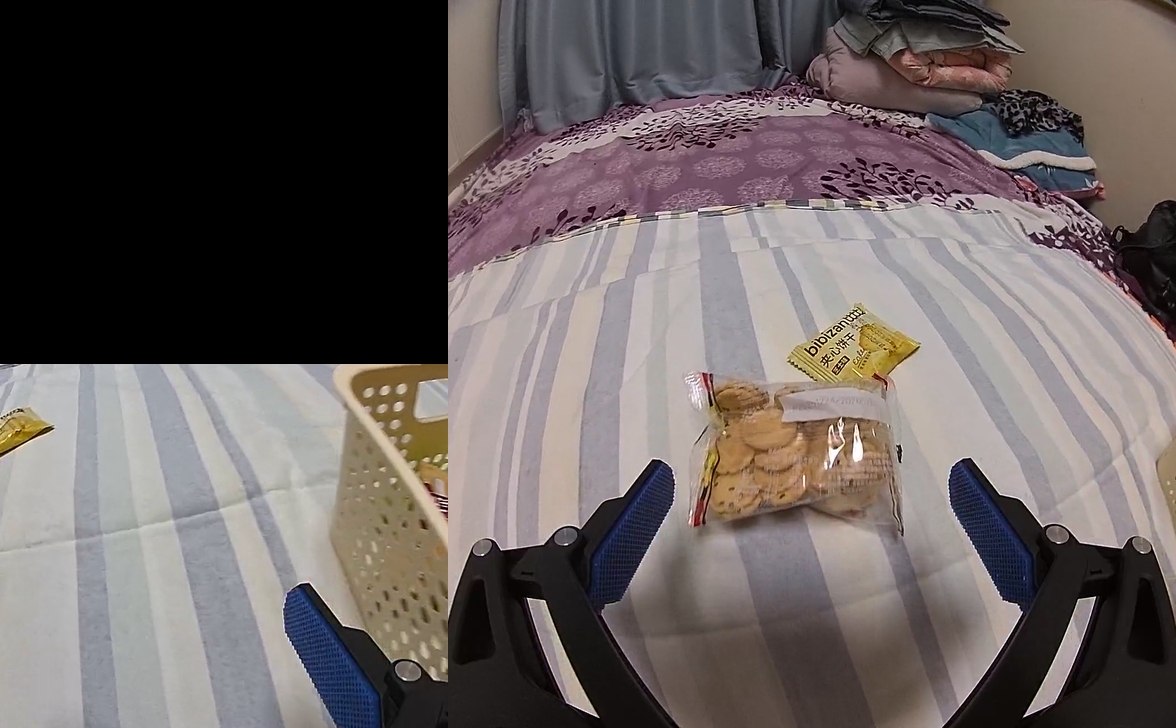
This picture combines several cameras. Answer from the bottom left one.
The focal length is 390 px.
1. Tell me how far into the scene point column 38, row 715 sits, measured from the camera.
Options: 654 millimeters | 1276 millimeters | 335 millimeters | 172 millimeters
172 millimeters
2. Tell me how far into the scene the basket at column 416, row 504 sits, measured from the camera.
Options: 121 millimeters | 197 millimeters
121 millimeters
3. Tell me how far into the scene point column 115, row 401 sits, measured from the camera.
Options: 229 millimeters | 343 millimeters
343 millimeters
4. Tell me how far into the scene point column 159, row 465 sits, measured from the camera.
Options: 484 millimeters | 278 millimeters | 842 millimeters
278 millimeters
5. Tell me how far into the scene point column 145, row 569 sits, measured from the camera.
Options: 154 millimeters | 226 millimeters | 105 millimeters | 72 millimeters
226 millimeters
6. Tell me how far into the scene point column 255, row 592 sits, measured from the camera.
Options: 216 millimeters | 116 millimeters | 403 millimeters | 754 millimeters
216 millimeters
